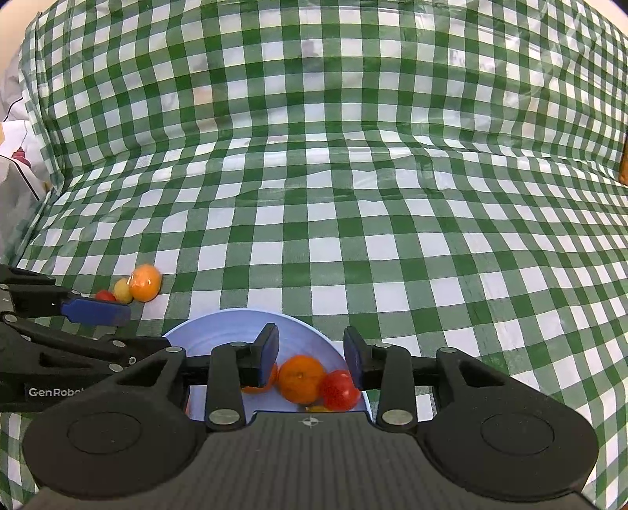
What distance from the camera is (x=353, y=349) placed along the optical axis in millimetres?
110

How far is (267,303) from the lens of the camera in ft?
0.904

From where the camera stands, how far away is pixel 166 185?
0.393 meters

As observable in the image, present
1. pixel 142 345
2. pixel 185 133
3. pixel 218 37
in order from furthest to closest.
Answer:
pixel 185 133 > pixel 218 37 > pixel 142 345

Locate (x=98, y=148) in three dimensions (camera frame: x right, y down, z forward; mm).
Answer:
(-414, -221, 428)

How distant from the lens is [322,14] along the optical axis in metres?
0.332

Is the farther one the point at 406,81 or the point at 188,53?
the point at 406,81

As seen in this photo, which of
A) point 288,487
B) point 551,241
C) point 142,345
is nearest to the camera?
point 288,487

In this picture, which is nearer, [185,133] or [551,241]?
[551,241]

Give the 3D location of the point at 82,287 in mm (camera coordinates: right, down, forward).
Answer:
(-291, 32, 287)

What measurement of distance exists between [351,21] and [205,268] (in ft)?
1.379

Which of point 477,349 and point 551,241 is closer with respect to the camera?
point 477,349

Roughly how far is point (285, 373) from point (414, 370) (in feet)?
0.461

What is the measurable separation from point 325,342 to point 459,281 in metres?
0.162

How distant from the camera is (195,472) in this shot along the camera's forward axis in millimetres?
39

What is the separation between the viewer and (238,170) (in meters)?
0.403

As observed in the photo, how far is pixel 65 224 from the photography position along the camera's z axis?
349mm

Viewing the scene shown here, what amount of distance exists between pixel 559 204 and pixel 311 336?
1.549 feet

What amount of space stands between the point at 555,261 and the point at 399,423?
0.384 meters

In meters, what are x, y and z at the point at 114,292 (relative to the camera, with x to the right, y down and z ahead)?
(-0.219, 0.033, 0.272)

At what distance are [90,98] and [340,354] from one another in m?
0.585

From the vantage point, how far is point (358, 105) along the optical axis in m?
0.435

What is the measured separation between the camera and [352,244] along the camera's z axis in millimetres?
314
